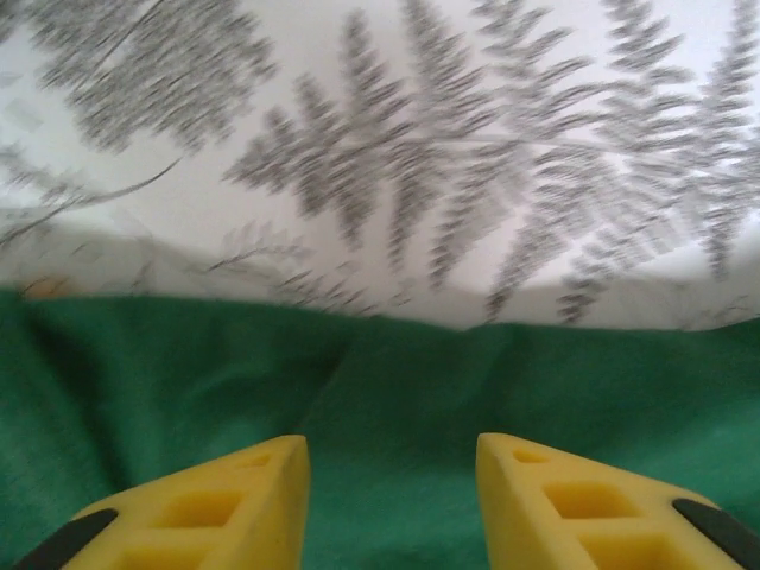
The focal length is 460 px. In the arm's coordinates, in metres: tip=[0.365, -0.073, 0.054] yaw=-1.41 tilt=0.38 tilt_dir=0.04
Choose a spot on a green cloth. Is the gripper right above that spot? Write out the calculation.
Green cloth: at (125, 392)
Spot straight below the gripper: (389, 428)
Offset right in the picture ≈ -0.067 m
Offset up in the picture ≈ 0.007 m
Picture right, in the arm's axes = (cos(yaw), sin(yaw)) = (cos(-1.41), sin(-1.41)) = (0.160, -0.987)
Picture up, in the arm's axes = (-sin(yaw), cos(yaw)) = (0.987, 0.160)
Move = offset right · picture right + offset up · picture up = -0.067 · (0.160, -0.987) + 0.007 · (0.987, 0.160) = (-0.004, 0.067) m
New position = tip + move = (0.365, -0.073) + (-0.004, 0.067) = (0.361, -0.006) m
Length of the move = √((-0.004)² + 0.067²) = 0.067 m
Lined up (within 0.02 m)? 0.067 ≥ 0.02, so no
